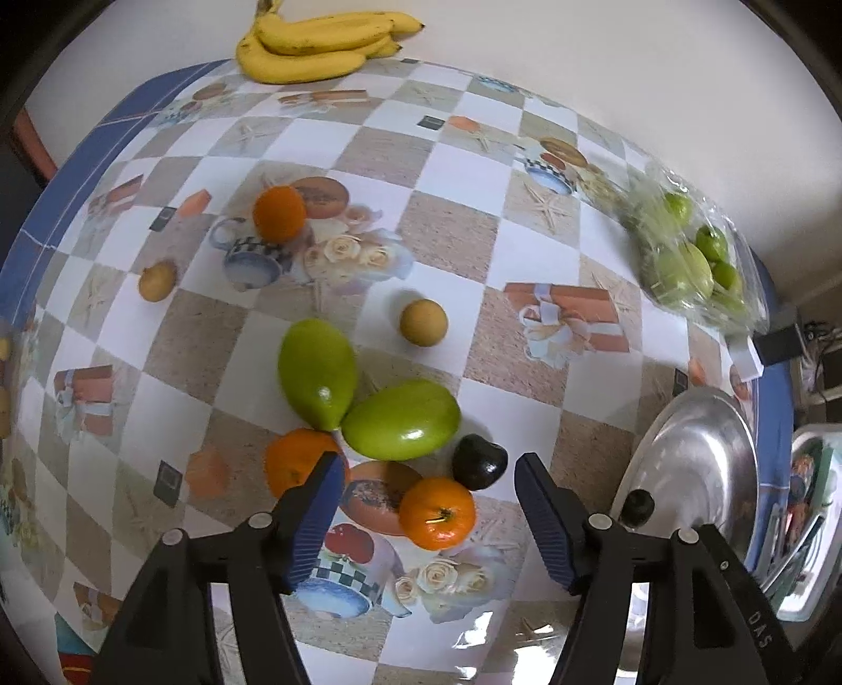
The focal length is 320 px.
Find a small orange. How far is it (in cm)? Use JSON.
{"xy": [436, 518], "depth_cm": 13.5}
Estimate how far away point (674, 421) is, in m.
0.182
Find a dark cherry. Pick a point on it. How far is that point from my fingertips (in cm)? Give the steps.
Where the fingertips would meet: at (426, 454), depth ~ 13.1 cm
Dark cherry: at (479, 461), depth ~ 15.1 cm
Ahead = object depth - fingertip depth = 15.1 - 13.1 = 2.0 cm
Right of the fingertips ~ 2.6 cm
Down from the fingertips ~ 1.0 cm
Total distance = sqrt(ahead**2 + right**2 + down**2) = sqrt(2.0**2 + 2.6**2 + 1.0**2) = 3.4 cm
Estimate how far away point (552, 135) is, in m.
0.250
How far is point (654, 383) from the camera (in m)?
0.202
